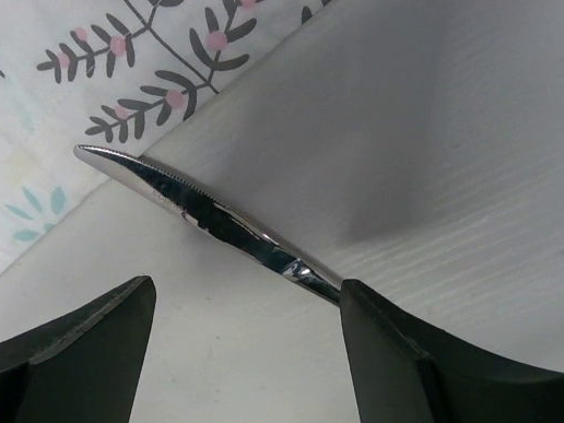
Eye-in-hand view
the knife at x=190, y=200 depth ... 0.156 m.
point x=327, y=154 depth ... 0.143 m.
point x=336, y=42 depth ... 0.123 m.
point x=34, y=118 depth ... 0.143 m.
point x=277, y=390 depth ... 0.221 m.
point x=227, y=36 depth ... 0.123 m.
